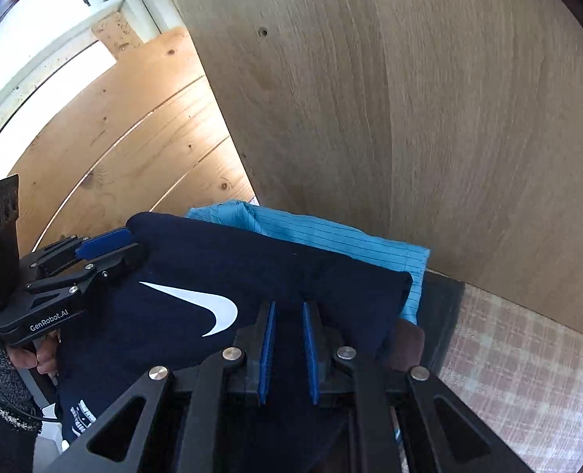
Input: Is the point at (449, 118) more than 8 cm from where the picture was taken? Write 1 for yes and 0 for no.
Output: 1
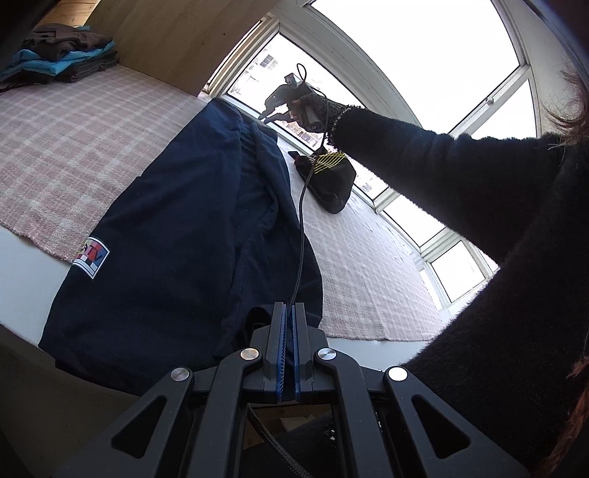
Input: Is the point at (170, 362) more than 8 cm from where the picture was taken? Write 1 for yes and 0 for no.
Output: 1
